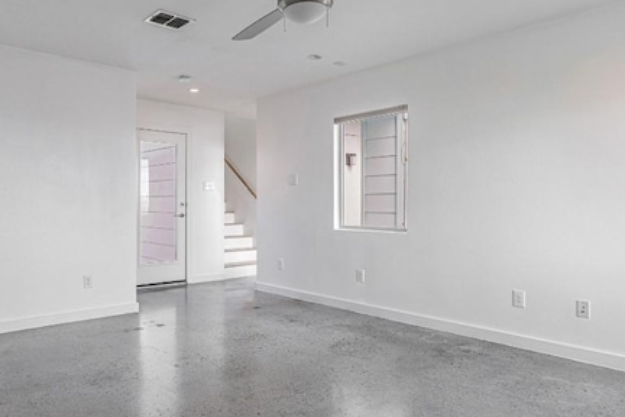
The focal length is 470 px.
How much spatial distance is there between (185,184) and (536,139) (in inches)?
175

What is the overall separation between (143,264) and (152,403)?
12.7 feet

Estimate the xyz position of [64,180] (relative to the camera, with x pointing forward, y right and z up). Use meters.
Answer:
(4.22, -2.37, 0.27)

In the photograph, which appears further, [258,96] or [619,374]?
[258,96]

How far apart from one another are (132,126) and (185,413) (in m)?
3.23

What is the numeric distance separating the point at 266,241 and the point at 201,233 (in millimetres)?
1238

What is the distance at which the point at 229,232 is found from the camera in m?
8.18

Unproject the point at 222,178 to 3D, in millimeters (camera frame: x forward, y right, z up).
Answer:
(7022, -1390, 449)

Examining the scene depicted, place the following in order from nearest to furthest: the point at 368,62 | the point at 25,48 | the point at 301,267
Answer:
1. the point at 25,48
2. the point at 368,62
3. the point at 301,267

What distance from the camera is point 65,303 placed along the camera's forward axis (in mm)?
4206

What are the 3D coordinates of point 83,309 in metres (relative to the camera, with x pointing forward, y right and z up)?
(4.32, -2.24, -0.98)

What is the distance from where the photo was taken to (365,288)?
497 centimetres

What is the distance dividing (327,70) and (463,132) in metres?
1.52

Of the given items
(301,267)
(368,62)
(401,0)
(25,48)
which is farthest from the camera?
(301,267)

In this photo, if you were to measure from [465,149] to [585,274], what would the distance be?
1.32 meters

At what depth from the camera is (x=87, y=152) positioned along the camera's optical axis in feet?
14.4

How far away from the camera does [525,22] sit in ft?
12.4

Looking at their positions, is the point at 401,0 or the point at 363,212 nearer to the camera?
the point at 401,0

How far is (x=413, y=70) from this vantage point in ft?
15.0

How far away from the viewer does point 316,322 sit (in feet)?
14.9

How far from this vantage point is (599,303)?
11.7ft

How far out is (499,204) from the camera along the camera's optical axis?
4028 mm
